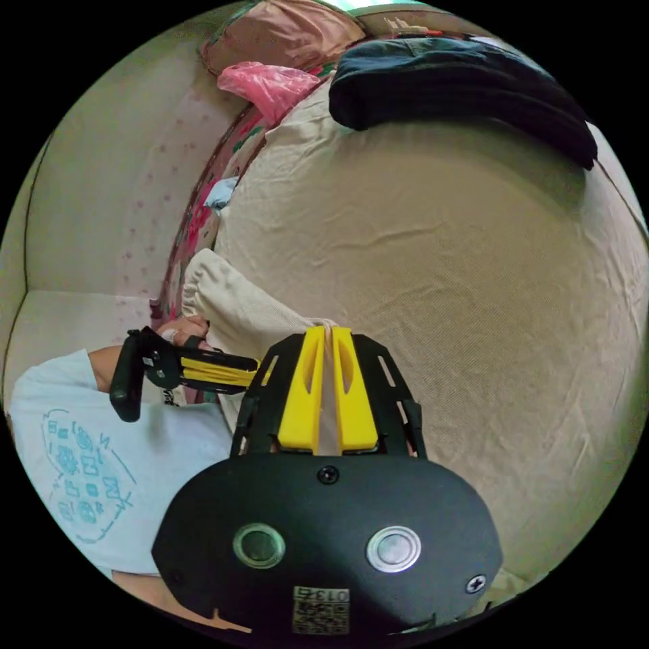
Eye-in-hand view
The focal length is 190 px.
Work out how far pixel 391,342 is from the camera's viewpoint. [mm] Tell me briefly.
In camera coordinates, pixel 391,342 has a depth of 216 millimetres.
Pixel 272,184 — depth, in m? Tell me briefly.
The camera sees pixel 272,184 at a depth of 0.363 metres.
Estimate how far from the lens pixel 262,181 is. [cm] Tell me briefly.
The range from the camera to pixel 262,181 is 38.9 centimetres.
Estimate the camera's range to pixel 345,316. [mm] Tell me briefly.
Seen from the camera, pixel 345,316 lies at a depth of 253 millimetres.
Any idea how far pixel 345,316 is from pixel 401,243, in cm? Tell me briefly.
The segment joining pixel 345,316 and pixel 401,243 has a length of 11.9 centimetres.
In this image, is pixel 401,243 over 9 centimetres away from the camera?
Yes.
